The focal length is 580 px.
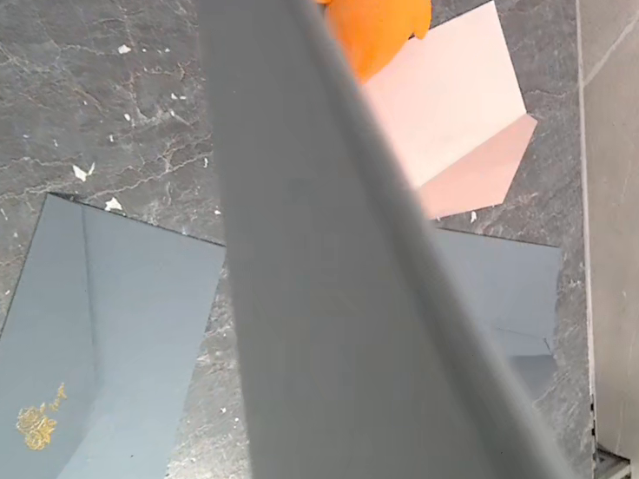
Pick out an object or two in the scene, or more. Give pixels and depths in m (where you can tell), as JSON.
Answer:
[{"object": "pink folded sheet", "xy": [445, 103], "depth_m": 0.518}, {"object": "grey paper envelope", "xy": [354, 320]}]

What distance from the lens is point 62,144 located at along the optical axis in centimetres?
36.7

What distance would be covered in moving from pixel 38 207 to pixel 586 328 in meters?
0.56

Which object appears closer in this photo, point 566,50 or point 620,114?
point 566,50

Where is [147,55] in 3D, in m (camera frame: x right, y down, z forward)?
(-0.103, -0.109, 0.389)

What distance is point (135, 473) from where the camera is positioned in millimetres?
392

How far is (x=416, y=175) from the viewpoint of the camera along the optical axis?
50.2cm

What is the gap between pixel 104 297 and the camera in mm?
381

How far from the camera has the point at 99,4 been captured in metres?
0.38

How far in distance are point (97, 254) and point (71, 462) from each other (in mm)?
115

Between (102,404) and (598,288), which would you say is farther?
(598,288)

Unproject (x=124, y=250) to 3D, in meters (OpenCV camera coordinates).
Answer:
(-0.115, 0.006, 0.385)

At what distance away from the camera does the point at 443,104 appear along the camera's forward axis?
51.6cm

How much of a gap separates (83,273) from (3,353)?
0.181 ft

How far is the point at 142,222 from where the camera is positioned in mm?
390

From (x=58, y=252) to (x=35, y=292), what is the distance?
24 millimetres

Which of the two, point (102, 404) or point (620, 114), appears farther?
point (620, 114)

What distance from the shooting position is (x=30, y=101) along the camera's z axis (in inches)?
14.16
